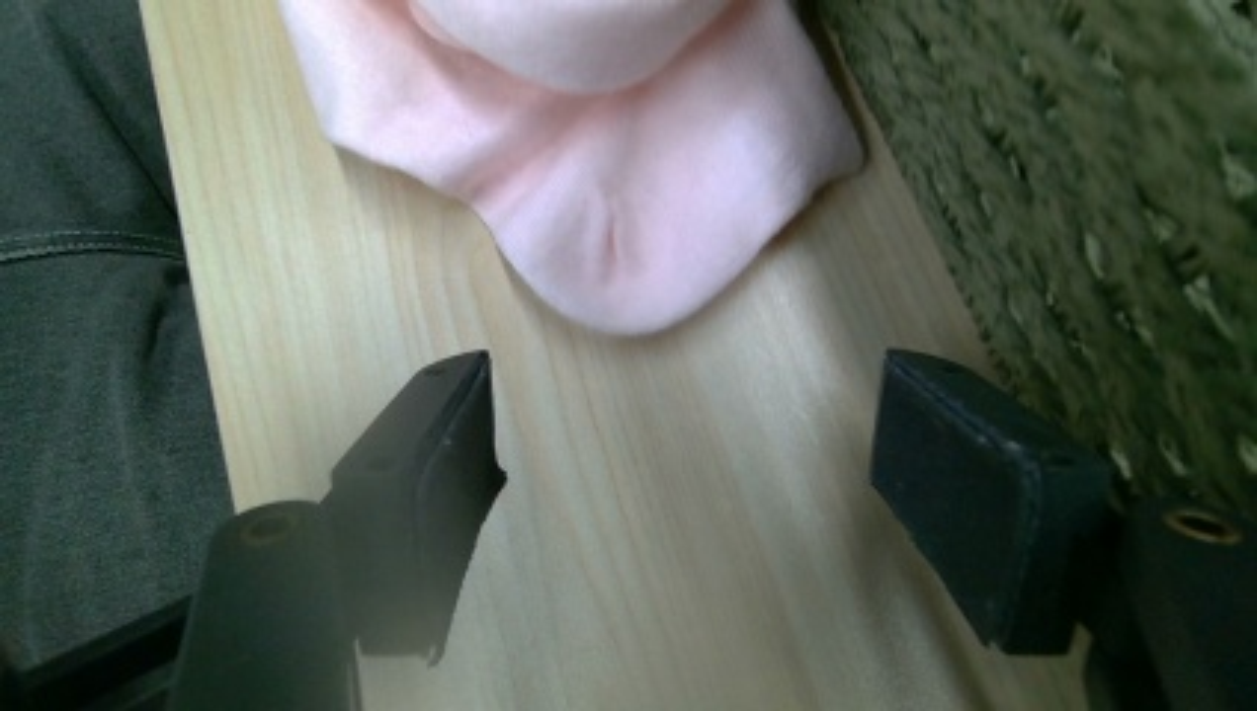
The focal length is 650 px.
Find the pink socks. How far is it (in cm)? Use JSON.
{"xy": [624, 152], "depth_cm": 13.9}
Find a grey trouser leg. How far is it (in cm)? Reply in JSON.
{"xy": [93, 339], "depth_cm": 25.5}
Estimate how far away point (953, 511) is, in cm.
7.8
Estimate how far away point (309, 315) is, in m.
0.152
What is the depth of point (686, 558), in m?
0.128
